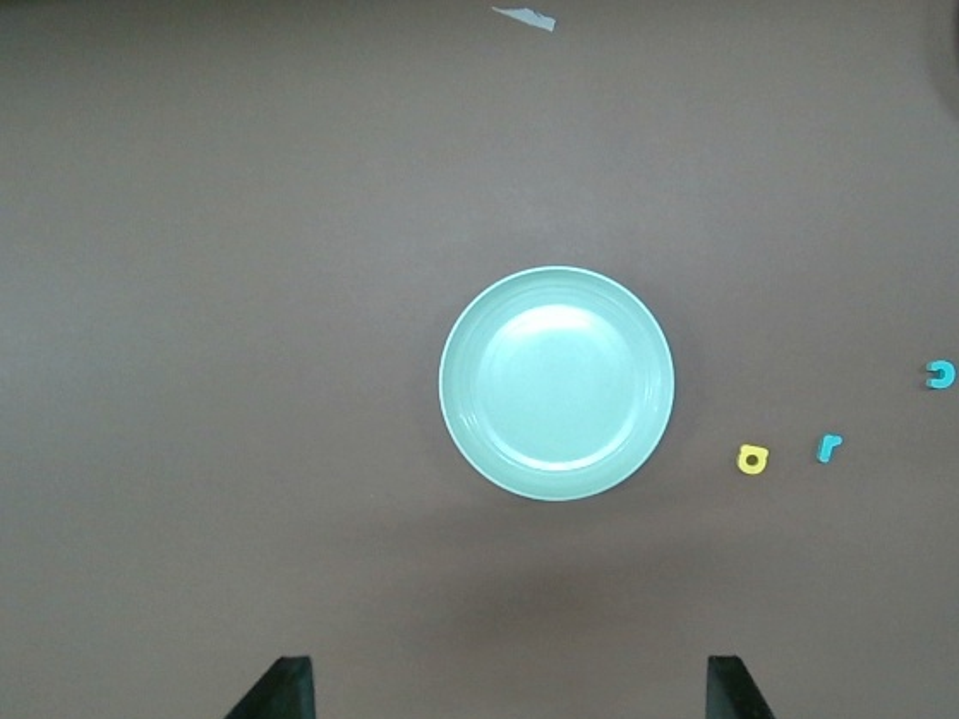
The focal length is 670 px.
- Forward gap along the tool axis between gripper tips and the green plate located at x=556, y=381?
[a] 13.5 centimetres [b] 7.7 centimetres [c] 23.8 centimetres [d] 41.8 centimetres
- d
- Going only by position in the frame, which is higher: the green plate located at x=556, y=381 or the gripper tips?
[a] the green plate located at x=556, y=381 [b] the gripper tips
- a
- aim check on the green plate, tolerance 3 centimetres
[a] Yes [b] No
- b
